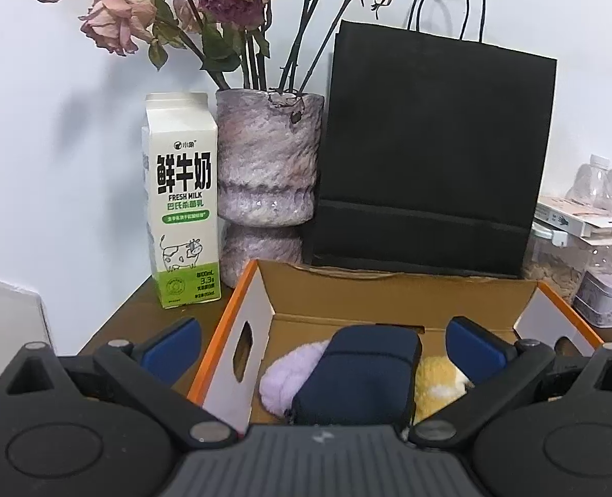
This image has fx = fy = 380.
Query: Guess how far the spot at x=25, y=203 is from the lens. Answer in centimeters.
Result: About 59.0 centimeters from the camera.
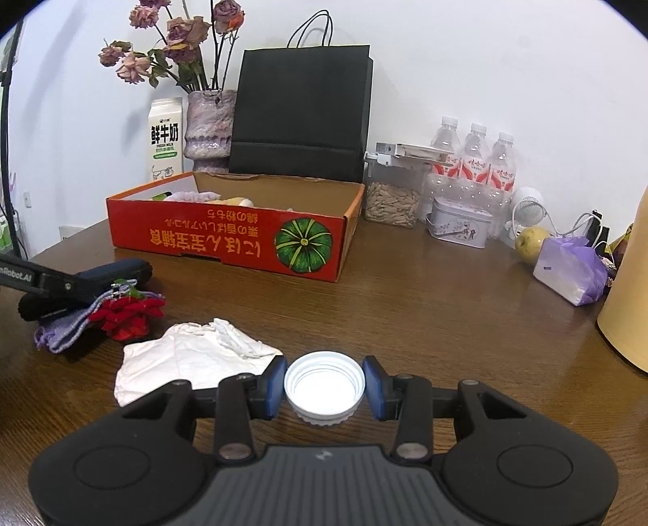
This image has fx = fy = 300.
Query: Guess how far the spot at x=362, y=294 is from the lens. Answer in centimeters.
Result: About 30.0 centimeters from the camera.
